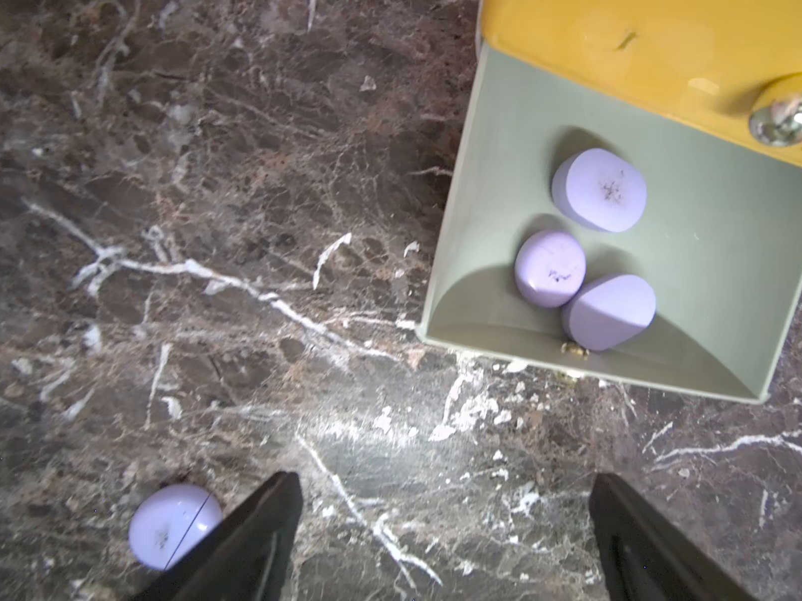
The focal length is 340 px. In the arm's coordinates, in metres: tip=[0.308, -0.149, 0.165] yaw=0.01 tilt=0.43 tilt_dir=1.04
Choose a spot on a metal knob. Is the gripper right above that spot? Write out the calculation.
Metal knob: pixel (794, 105)
Where the gripper would land: (395, 352)
Error right in the picture: about 0.125 m
Error up in the picture: about 0.110 m
Picture right, in the arm's axes = (cos(yaw), sin(yaw)) = (cos(0.01), sin(0.01)) = (1.000, 0.010)
Picture up, in the arm's axes = (-sin(yaw), cos(yaw)) = (-0.010, 1.000)
Move = error right * picture right + error up * picture up = 0.125 * (1.000, 0.010) + 0.110 * (-0.010, 1.000) = (0.124, 0.111) m
New position = tip + move = (0.308, -0.149) + (0.124, 0.111) = (0.432, -0.038) m
Distance to move = sqrt(0.124^2 + 0.111^2) = 0.166 m
Lined up (within 0.02 m)? 0.166 >= 0.02, so no
